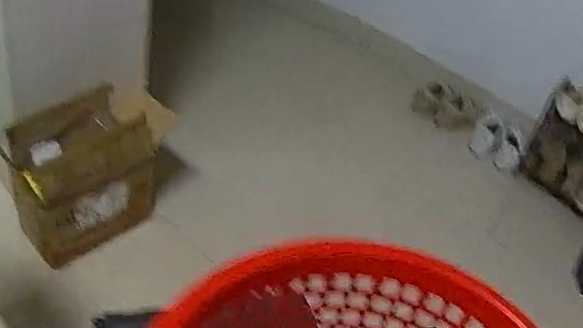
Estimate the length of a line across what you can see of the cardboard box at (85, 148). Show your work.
True span ≈ 29.0 cm
Edges: (61, 104), (128, 227)
Apparent span = √((128 − 61)² + (227 − 104)²) = 140 px
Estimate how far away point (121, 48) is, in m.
1.039
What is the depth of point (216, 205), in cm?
122.5
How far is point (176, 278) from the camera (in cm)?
105.9
